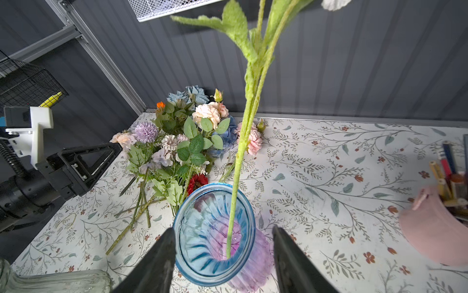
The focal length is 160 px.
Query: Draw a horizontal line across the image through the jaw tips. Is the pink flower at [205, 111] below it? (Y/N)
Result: N.
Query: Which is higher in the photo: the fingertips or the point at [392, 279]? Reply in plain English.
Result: In the photo, the fingertips appear higher than the point at [392, 279].
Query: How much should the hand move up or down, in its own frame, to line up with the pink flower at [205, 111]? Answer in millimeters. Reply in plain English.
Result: Shift 37 millimeters down.
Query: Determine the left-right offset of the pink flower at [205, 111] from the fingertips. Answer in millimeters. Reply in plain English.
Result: Around 47 millimeters to the left.
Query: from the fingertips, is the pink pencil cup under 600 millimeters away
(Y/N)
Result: Y
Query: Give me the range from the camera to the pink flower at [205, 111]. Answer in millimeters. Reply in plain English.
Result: Looks like 428 millimeters.
